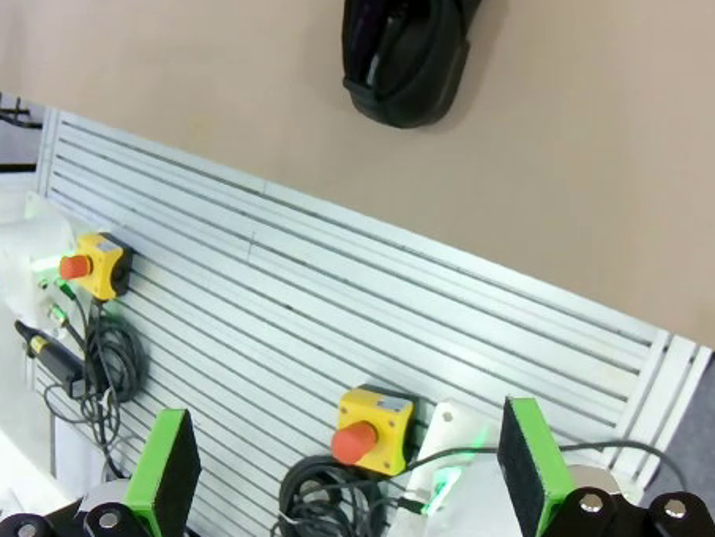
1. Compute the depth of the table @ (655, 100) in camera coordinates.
356 millimeters.
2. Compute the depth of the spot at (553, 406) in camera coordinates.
558 millimeters.
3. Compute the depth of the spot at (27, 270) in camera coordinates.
800 millimeters.
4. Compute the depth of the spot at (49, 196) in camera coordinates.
924 millimeters.
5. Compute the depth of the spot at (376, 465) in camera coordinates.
594 millimeters.
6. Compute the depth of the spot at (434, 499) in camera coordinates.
572 millimeters.
